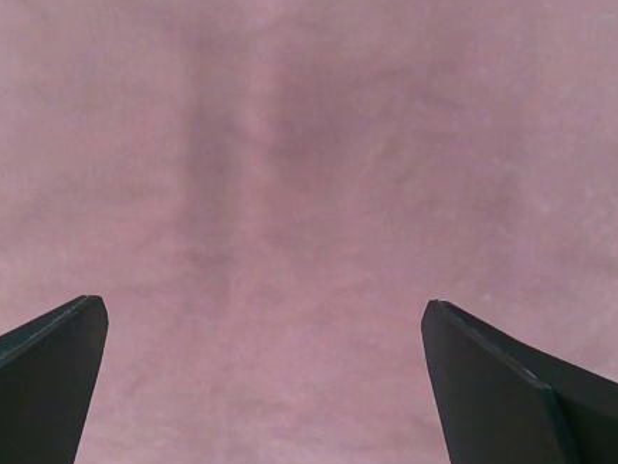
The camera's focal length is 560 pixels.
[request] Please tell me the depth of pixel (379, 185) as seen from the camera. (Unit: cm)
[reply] About 26.8 cm.
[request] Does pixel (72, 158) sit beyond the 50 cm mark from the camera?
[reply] no
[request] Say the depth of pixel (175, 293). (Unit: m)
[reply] Depth: 0.278 m.
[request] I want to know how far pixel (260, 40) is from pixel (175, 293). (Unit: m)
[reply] Straight line: 0.130 m.
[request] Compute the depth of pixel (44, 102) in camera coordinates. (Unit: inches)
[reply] Pixel (44, 102) sits about 10.3 in away.
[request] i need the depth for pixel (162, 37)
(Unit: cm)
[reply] Pixel (162, 37) sits about 25.7 cm away.
